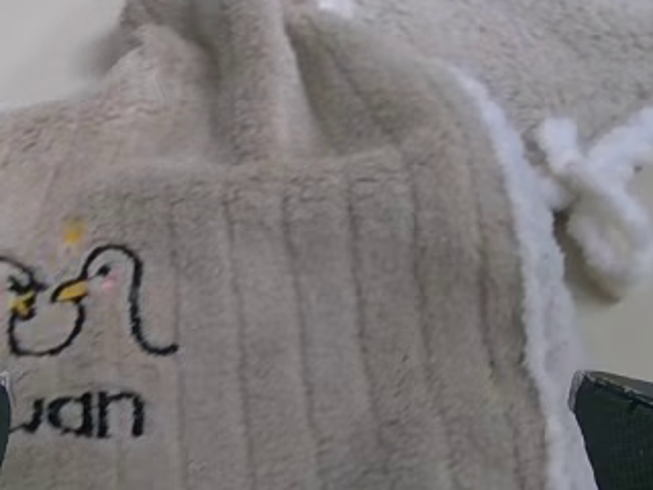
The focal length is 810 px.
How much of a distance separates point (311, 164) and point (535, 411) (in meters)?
0.065

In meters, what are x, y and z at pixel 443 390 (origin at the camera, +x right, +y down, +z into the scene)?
(0.020, 0.025, 0.142)

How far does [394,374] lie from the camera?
14.3cm

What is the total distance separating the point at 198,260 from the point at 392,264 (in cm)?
3.7

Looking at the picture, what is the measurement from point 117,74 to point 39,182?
0.042 metres

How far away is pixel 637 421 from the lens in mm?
89

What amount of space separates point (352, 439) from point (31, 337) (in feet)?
0.198

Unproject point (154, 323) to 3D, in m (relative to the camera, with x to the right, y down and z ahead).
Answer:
(-0.032, 0.015, 0.146)

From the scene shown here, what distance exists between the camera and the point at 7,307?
0.144 m

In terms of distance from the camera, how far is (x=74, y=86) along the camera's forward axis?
218 millimetres

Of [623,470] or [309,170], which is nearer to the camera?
[623,470]

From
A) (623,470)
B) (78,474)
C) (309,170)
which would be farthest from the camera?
(309,170)

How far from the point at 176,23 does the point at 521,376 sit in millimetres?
120

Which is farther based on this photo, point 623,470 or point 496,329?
point 496,329

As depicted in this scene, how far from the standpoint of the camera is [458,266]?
0.155 m

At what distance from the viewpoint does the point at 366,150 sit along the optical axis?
0.561 feet

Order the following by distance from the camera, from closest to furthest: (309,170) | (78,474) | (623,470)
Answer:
(623,470) → (78,474) → (309,170)

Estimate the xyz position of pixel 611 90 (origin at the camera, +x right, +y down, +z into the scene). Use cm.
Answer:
(6.9, -3.7, 21.1)

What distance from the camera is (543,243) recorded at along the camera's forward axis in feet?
0.516

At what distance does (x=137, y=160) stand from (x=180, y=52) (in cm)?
4.0

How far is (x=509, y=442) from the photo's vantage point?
5.38 inches

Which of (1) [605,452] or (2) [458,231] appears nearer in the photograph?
(1) [605,452]

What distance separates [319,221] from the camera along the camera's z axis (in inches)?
6.34
